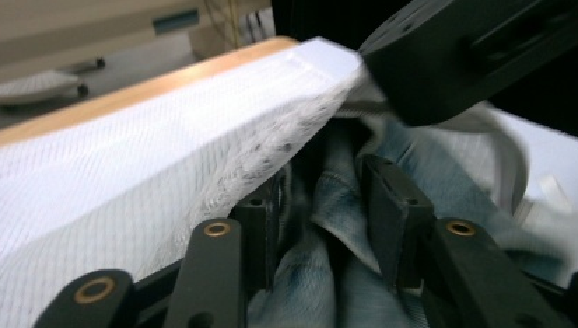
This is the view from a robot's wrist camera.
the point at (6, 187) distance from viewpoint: 27.6 centimeters
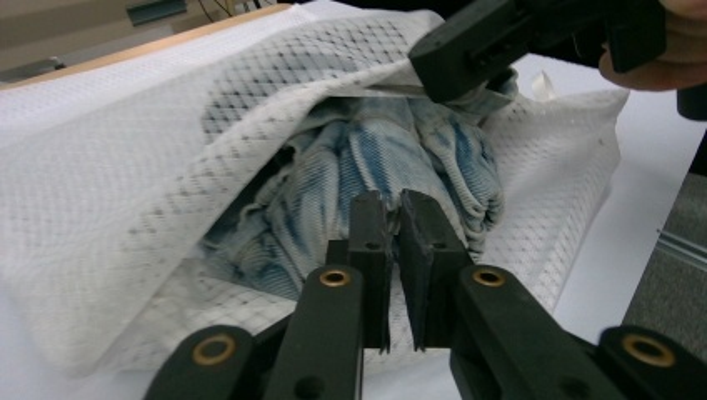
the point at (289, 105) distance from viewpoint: 14.2 centimeters
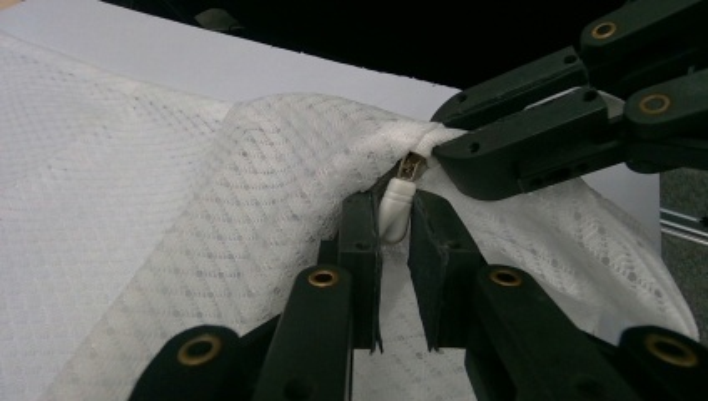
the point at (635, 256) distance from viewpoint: 9.2 centimeters
